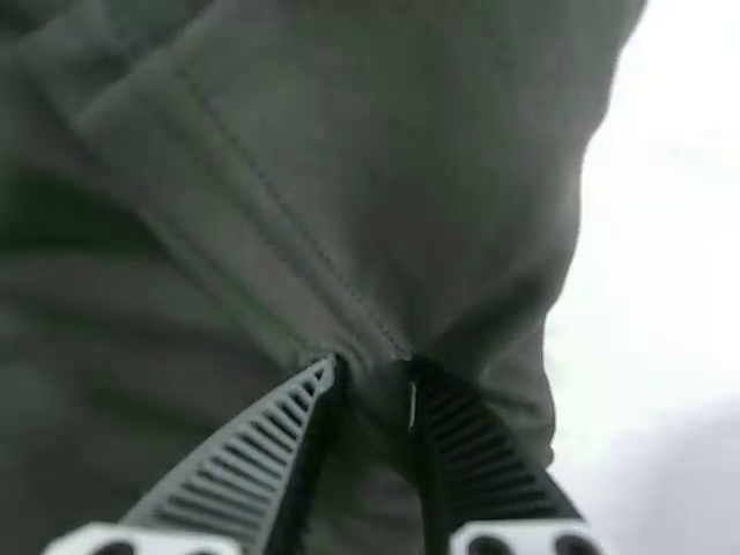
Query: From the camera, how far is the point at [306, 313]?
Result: 13.0 cm
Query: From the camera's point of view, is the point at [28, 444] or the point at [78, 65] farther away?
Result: The point at [28, 444]
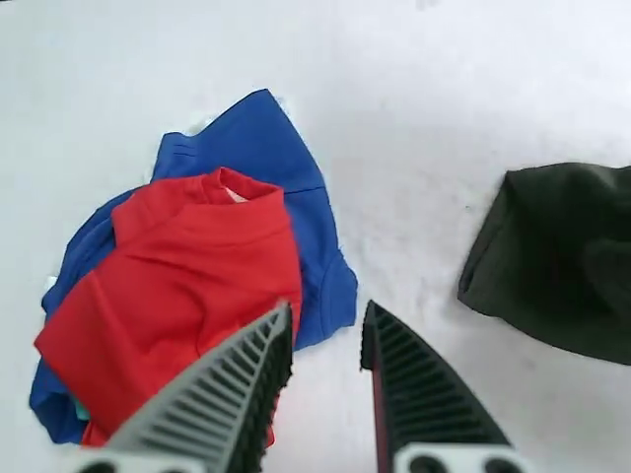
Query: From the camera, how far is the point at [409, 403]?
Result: 9.1 cm
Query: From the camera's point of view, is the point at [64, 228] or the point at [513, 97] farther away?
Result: The point at [64, 228]
